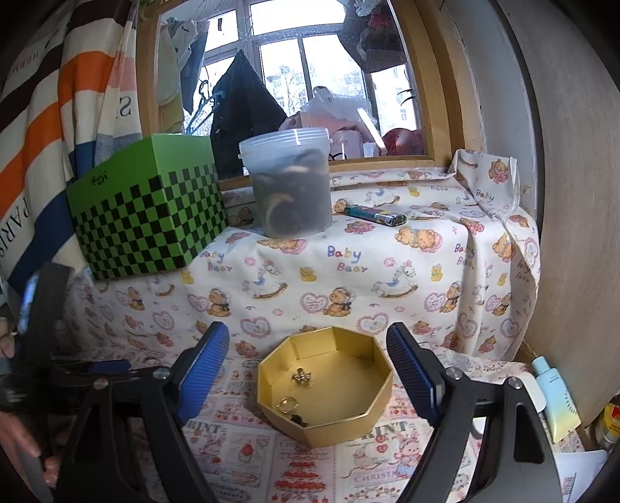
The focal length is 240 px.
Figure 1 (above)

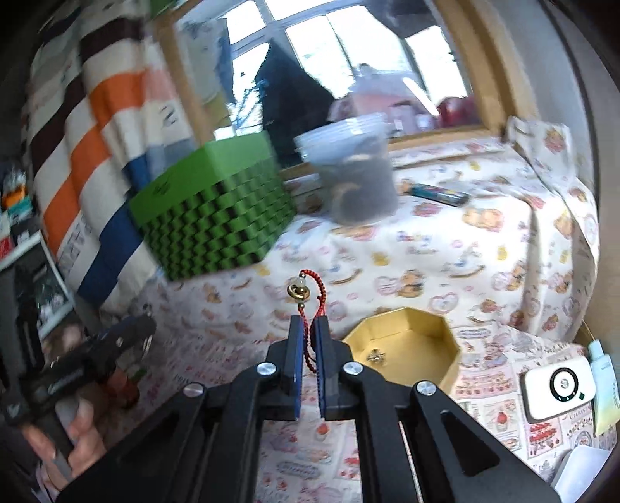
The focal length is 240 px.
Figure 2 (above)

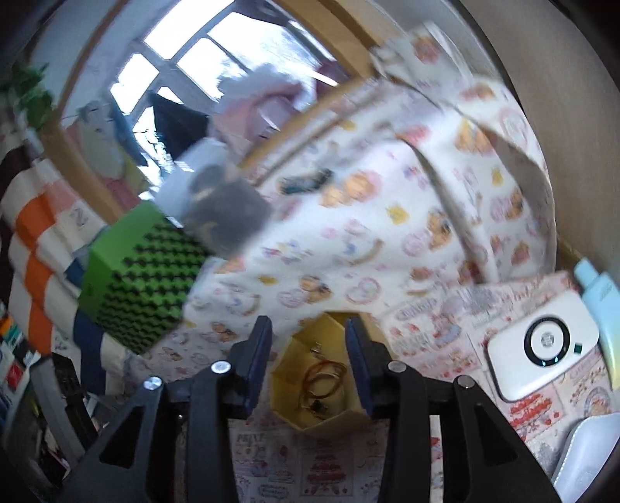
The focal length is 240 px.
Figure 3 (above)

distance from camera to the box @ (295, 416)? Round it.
The depth is 20 cm.
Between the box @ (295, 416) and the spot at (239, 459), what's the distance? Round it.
I get 11 cm.
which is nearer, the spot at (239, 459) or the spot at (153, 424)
Looks like the spot at (153, 424).
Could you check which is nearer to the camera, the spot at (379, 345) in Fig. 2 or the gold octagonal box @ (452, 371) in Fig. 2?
The nearer one is the gold octagonal box @ (452, 371) in Fig. 2.
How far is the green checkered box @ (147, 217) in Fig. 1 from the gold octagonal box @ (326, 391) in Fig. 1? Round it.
Around 25 cm, point to point.
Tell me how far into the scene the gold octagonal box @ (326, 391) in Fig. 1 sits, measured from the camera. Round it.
It's 21 cm away.
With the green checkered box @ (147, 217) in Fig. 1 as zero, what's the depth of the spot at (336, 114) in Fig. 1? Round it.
The spot at (336, 114) in Fig. 1 is farther by 17 cm.
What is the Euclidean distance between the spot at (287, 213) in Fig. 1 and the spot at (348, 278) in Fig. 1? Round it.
approx 9 cm
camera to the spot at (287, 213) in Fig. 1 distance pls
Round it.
22 cm.
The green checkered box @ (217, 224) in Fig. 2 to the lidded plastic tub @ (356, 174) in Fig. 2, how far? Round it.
Approximately 15 cm.
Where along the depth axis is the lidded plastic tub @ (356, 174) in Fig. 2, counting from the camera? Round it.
It's 21 cm away.
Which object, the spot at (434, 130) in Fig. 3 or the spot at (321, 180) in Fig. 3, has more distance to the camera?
the spot at (321, 180) in Fig. 3
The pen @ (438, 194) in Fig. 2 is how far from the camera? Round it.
21 cm or so.
